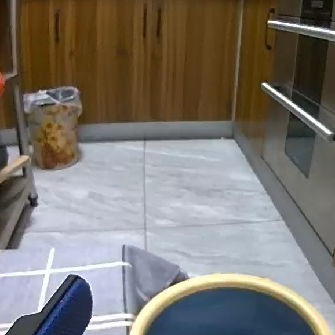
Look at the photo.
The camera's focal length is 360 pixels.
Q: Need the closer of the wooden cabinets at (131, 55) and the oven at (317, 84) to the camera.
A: The oven
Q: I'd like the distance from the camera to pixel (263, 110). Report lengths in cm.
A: 125.5 centimeters
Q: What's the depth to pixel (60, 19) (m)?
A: 1.480 meters
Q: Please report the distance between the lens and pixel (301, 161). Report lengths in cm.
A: 94.1 centimeters
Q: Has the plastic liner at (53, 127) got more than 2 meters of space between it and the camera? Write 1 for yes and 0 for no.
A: 0
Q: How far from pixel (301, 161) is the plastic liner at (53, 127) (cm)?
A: 96.0 centimeters
